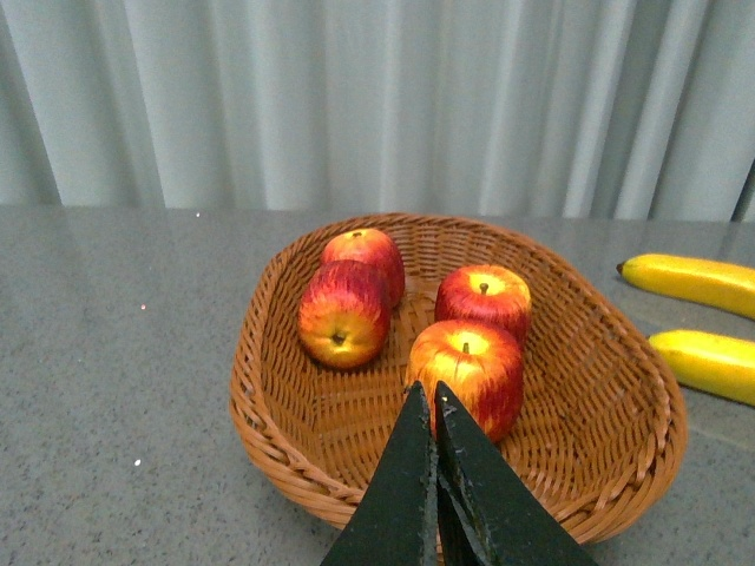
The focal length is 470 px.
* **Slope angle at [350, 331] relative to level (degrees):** 88
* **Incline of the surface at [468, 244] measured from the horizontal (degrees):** 64
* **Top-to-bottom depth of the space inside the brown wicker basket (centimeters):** 6.0
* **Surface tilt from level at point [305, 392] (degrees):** 56
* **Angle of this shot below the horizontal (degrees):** 28
